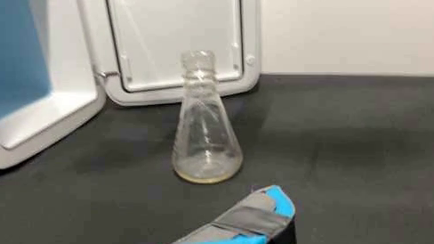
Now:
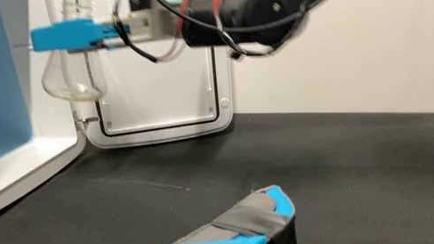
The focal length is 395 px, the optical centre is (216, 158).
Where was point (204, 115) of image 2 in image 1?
[229, 73]
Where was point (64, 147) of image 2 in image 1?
[83, 102]
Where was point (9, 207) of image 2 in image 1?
[27, 161]
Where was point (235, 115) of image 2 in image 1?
[261, 74]
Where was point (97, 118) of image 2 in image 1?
[117, 73]
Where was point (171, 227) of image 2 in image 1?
[193, 187]
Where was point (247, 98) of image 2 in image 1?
[276, 56]
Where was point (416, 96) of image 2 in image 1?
out of view
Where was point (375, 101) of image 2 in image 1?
[415, 62]
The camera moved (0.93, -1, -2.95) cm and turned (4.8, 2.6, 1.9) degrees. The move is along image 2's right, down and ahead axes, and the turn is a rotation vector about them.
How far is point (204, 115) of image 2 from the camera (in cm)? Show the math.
In image 1: (229, 73)
Lens distortion: small
Without the rotation = (229, 73) rotated by (-4.8, -2.6, -1.9) degrees = (209, 107)
Shift in y = 107 − 115 = -8 px, too small to triangulate
Estimated depth ≈ 73.0 cm
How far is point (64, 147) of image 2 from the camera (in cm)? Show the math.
In image 1: (83, 102)
Lens distortion: small
Without the rotation = (83, 102) rotated by (-4.8, -2.6, -1.9) degrees = (63, 140)
Shift in y = 140 − 147 = -7 px, too small to triangulate
Estimated depth ≈ 64.6 cm
